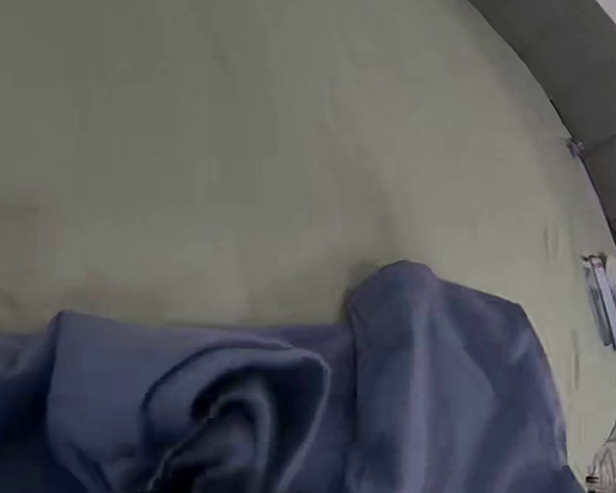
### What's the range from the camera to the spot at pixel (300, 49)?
Approx. 26.4 centimeters

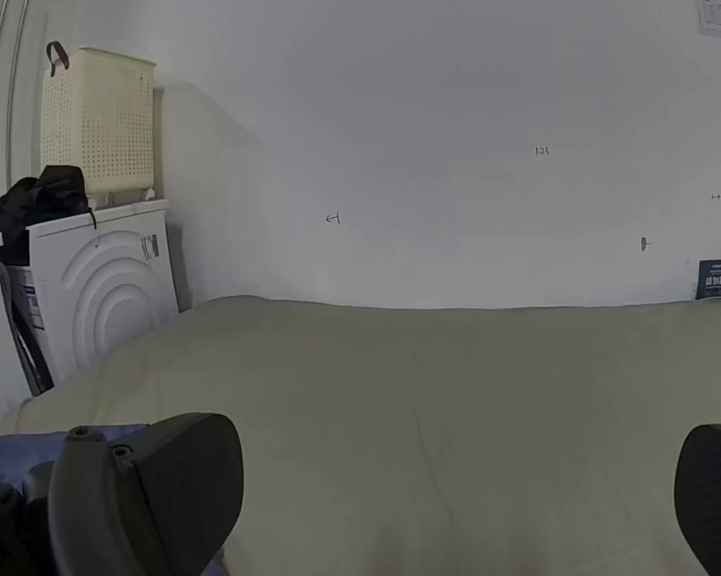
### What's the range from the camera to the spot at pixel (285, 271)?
Approx. 130.4 centimeters

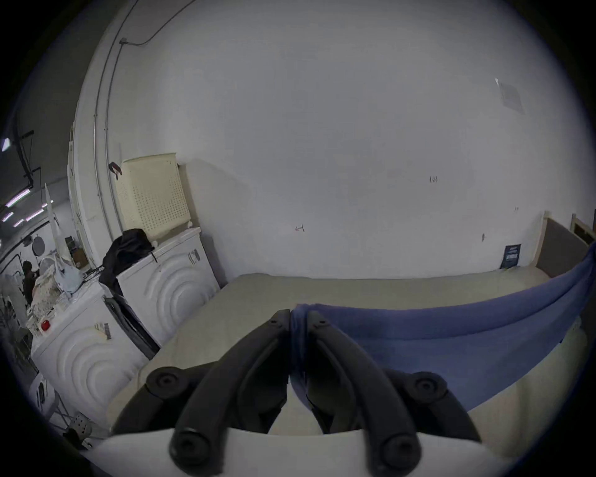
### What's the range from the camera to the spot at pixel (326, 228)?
Approx. 80.9 centimeters

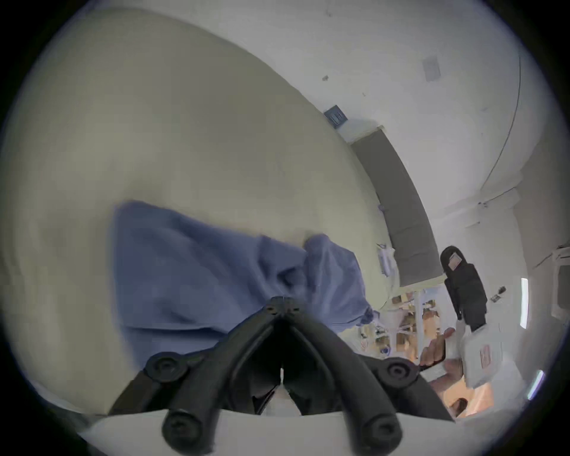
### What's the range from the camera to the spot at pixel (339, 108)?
Approx. 94.7 centimeters

